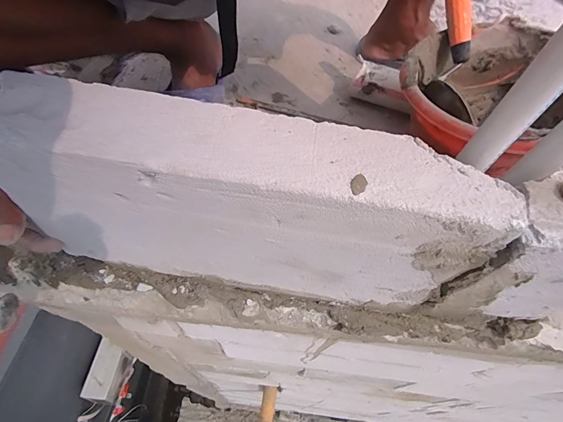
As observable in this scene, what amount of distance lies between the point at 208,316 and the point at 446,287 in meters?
0.28

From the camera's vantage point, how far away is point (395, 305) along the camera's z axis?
373 mm

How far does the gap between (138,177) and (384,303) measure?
28.9 centimetres

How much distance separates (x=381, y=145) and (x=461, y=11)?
1.002ft

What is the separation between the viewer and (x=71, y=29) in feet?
1.03

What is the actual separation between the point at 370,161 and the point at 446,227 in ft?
0.24

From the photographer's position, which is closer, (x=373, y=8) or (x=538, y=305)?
(x=538, y=305)

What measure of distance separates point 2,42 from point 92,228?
16.1cm

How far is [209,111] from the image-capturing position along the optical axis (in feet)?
0.88

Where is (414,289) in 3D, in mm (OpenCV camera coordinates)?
(136, 82, 336)

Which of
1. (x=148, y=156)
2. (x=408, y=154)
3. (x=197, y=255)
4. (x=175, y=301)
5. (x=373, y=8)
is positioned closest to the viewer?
(x=148, y=156)

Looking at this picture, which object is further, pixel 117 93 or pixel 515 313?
pixel 515 313

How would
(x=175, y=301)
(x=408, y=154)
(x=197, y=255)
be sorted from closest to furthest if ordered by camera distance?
(x=408, y=154) < (x=197, y=255) < (x=175, y=301)

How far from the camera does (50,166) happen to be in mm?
248

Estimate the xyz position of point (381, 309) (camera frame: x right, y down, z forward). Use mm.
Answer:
(118, 118, 386)

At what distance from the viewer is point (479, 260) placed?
0.27m

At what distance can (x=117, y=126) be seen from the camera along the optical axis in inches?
9.83

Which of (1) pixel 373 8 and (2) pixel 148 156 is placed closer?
(2) pixel 148 156

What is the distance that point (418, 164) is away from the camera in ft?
0.85

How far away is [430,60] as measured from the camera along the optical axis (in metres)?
0.47

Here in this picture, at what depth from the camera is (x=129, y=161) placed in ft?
0.76

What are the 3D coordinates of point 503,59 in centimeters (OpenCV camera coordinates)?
(31.4, -21.2, 49.2)

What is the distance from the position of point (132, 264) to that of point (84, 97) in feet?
0.61
